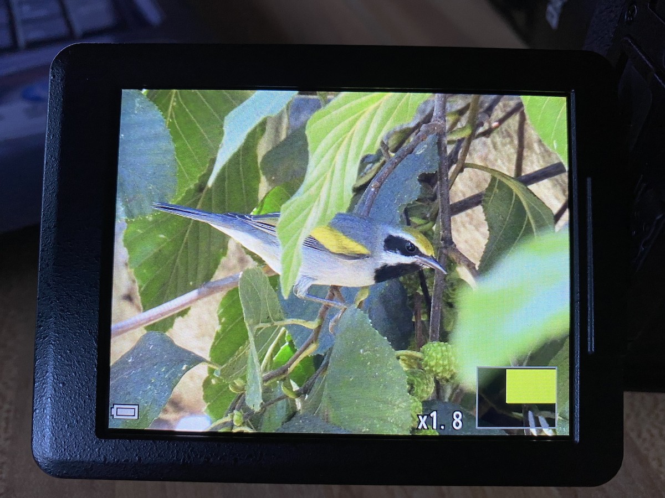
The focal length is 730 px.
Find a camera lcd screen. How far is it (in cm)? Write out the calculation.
Location: (340, 265)
Endpoints: (114, 262), (569, 265)
Span in the image = √((569 − 114)² + (265 − 262)²) = 455 px
True span ≈ 6.2 cm
Distance = focal length × true span / span in the image = 730 × 6.2 / 455 = 9.9 cm
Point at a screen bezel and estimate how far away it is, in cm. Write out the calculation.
Location: (308, 451)
Endpoints: (41, 260), (619, 288)
Span in the image = √((619 − 41)² + (288 − 260)²) = 579 px
True span ≈ 7.9 cm
Distance = focal length × true span / span in the image = 730 × 7.9 / 579 = 10.0 cm
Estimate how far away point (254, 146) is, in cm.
10.1
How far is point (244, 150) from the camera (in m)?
0.101
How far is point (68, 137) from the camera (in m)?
0.100
